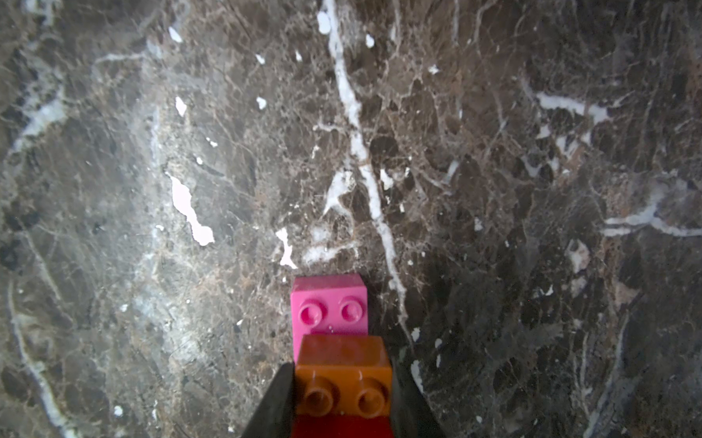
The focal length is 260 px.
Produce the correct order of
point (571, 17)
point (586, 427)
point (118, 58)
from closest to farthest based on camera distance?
point (118, 58) < point (571, 17) < point (586, 427)

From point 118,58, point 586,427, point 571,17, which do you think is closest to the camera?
point 118,58

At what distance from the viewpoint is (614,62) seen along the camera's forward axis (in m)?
0.14

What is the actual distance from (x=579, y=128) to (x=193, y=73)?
0.18m

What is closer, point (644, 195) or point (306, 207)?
point (306, 207)

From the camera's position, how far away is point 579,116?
0.14 meters

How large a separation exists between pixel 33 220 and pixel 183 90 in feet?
0.27

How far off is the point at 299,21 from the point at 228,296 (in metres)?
0.12

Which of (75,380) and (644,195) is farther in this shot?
(644,195)

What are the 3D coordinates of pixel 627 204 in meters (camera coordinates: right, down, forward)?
(0.143, -0.007, 0.145)

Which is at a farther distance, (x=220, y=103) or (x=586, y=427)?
(x=586, y=427)

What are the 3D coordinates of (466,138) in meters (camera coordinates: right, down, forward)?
(0.054, -0.035, 0.129)

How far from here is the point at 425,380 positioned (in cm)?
14.0

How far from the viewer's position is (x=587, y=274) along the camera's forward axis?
147mm

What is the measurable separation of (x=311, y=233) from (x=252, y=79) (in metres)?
0.07

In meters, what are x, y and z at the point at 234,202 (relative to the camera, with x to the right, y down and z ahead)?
(-0.053, -0.007, 0.117)

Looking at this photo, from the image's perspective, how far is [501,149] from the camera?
0.13m

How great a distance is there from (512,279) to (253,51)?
16.0 centimetres

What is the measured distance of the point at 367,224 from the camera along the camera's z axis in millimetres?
127

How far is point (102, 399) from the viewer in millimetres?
117

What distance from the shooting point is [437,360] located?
0.457 feet

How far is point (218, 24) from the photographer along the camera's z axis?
110mm
